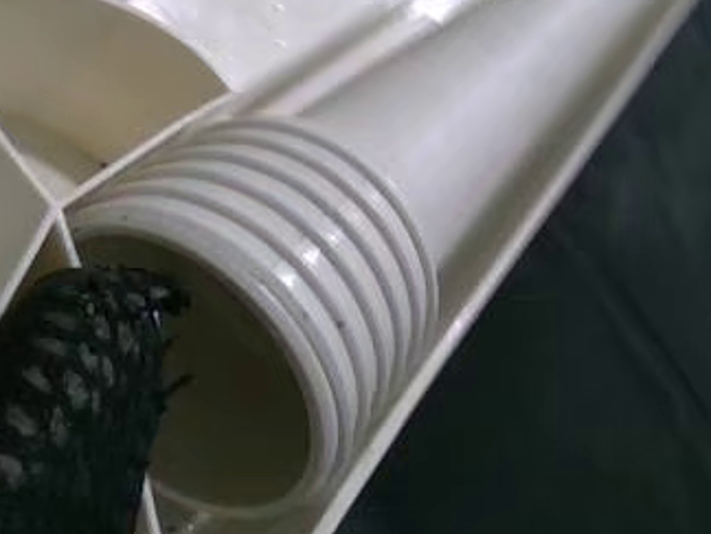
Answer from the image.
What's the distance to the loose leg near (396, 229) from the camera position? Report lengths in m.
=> 0.113 m.
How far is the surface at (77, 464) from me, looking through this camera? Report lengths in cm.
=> 7.0 cm.
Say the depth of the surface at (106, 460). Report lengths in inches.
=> 2.9 in.
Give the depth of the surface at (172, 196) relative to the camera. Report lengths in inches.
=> 4.1 in.
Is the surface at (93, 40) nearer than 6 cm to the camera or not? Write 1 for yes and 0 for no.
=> 0
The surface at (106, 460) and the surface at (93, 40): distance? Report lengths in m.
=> 0.083 m.
